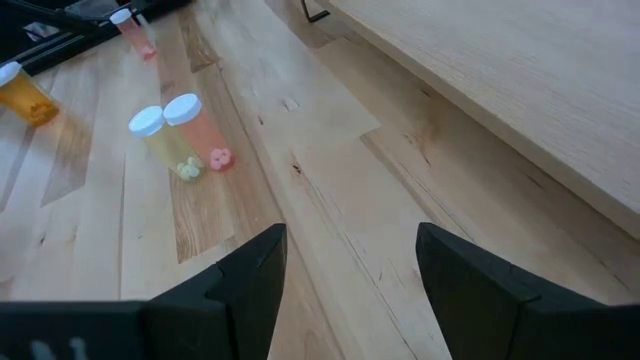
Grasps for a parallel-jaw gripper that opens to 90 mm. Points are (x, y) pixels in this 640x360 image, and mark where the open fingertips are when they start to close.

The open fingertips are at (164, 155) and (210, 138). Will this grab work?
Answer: No

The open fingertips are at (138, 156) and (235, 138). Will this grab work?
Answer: Yes

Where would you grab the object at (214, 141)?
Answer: [[142, 149], [235, 131]]

